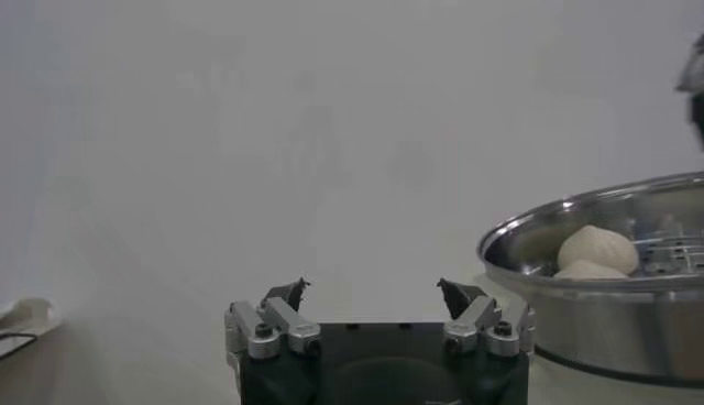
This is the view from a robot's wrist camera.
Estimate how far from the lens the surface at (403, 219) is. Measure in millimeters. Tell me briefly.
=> The surface at (403, 219) is at a depth of 657 mm.
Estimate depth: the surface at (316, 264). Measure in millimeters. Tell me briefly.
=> The depth of the surface at (316, 264) is 649 mm.
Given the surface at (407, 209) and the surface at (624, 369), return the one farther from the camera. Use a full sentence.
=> In terms of distance to the camera, between the surface at (407, 209) and the surface at (624, 369) the larger belongs to the surface at (407, 209).
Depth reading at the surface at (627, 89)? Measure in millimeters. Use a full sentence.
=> The camera sees the surface at (627, 89) at a depth of 676 mm.
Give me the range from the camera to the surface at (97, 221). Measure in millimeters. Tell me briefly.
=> The depth at the surface at (97, 221) is 600 mm.
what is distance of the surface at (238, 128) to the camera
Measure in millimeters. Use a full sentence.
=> Along the camera's viewing axis, the surface at (238, 128) is 613 mm out.
